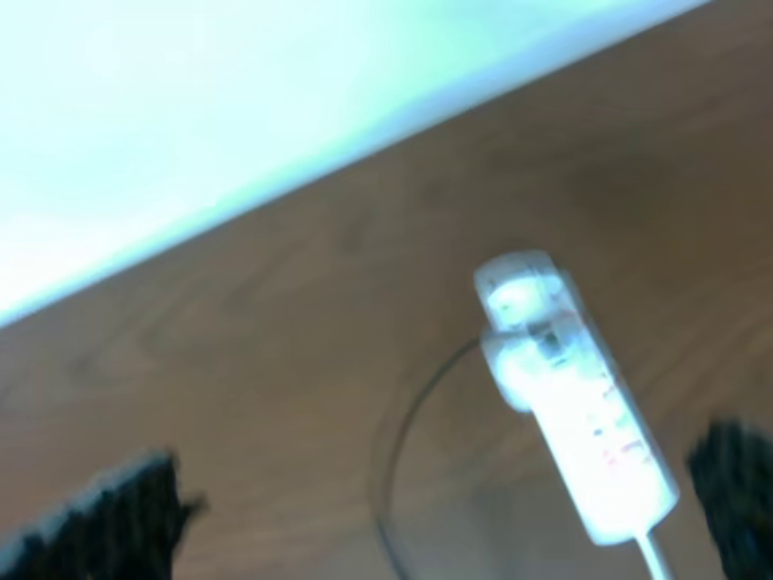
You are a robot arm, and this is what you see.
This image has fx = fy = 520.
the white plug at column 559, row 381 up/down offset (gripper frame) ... Down 14.8cm.
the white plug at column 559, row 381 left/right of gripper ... Right.
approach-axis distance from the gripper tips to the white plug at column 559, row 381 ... 24.6cm.
